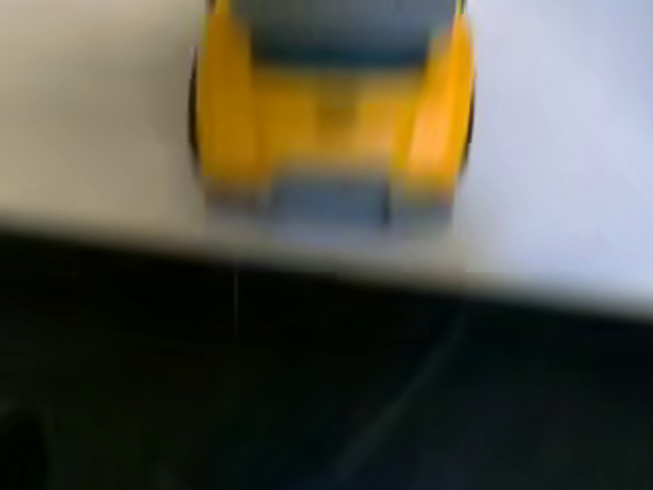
point (287, 236) camera distance (inches): 6
the truck @ (335, 57) camera distance (inches): 5
point (389, 228) camera distance (inches): 6
